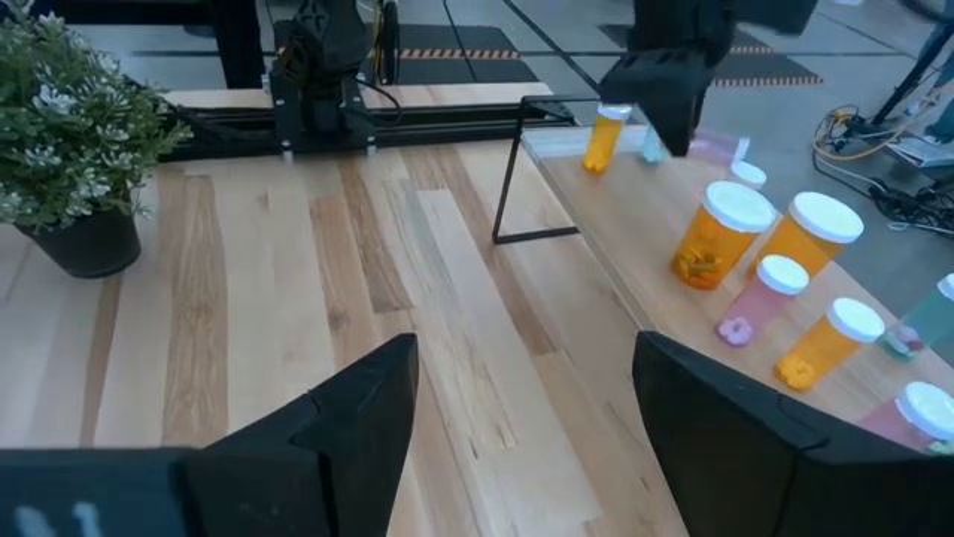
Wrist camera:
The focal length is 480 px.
the pink bottle at (780, 281) actual length (metres) = 0.066
the pink bottle at (780, 281) est. width (metres) = 0.024
the white cap at (823, 215) vs the pink bottle at (780, 281) farther = white cap
